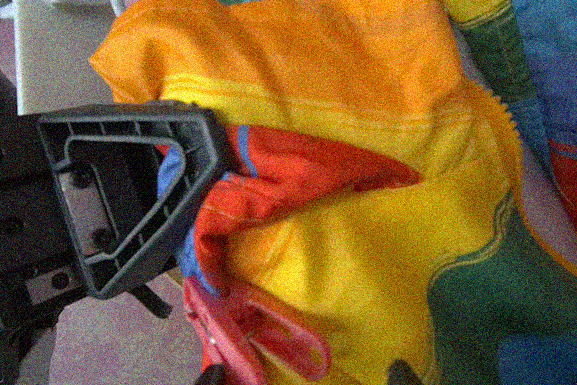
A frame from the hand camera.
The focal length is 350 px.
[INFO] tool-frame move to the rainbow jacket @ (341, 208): Right: 1.1 cm, up: 3.6 cm and forward: 2.4 cm.
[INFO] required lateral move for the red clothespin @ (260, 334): Left.
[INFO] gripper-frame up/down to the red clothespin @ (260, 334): Up: 0.8 cm.
